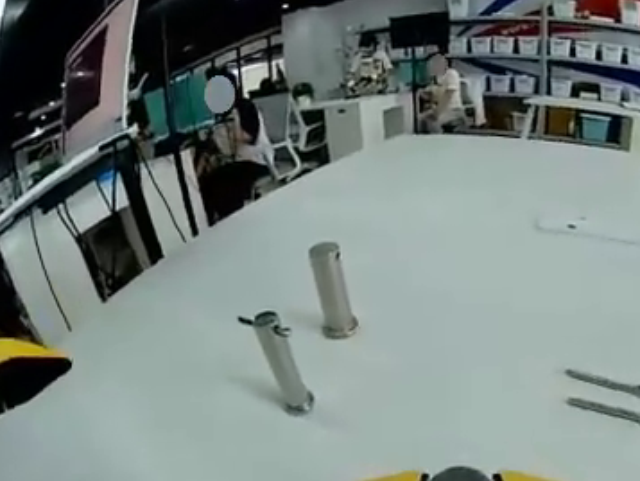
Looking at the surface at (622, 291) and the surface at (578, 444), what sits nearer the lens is the surface at (578, 444).
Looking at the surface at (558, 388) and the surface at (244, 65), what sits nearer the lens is the surface at (558, 388).
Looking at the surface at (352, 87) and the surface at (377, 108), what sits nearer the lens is the surface at (377, 108).
